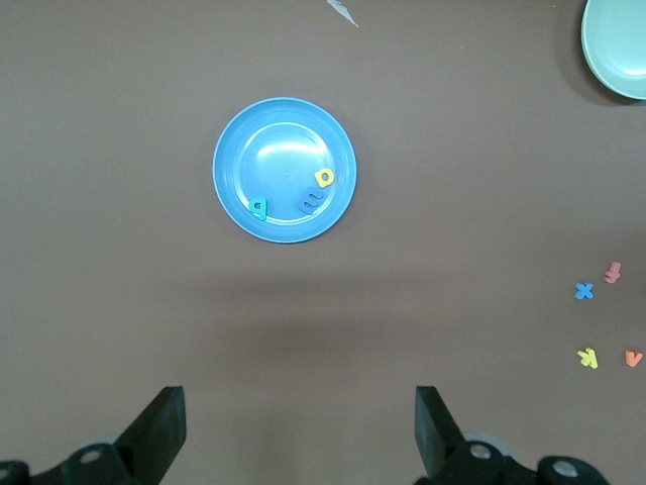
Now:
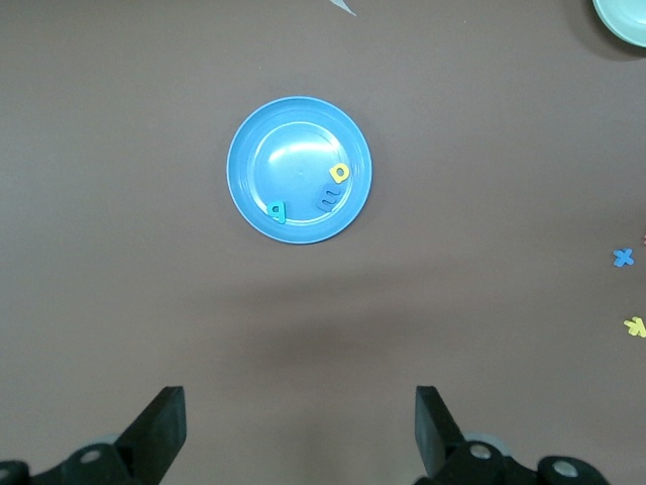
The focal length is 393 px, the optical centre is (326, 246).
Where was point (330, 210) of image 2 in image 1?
[311, 213]
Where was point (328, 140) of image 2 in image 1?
[317, 144]
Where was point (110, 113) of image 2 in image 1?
[101, 90]
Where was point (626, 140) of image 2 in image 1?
[599, 180]
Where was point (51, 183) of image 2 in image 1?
[33, 152]
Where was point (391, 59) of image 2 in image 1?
[387, 73]
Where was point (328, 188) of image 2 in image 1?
[311, 191]
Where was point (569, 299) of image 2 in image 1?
[530, 325]
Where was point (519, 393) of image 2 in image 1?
[473, 410]
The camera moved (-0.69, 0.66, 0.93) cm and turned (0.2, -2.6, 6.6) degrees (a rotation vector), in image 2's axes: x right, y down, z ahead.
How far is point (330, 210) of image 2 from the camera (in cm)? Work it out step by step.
Same point in image 1: (311, 213)
Lens distortion: small
Corrected for the turn = (311, 213) rotated by (-0.2, 2.6, -6.6) degrees = (325, 215)
Disparity in x = 325 − 330 = -5 px, too small to triangulate
Depth ≈ 55.4 cm
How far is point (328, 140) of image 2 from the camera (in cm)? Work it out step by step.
Same point in image 1: (317, 144)
Lens distortion: small
Corrected for the turn = (317, 144) rotated by (-0.2, 2.6, -6.6) degrees = (323, 146)
Disparity in y = 146 − 140 = 6 px, too small to triangulate
Depth ≈ 54.2 cm
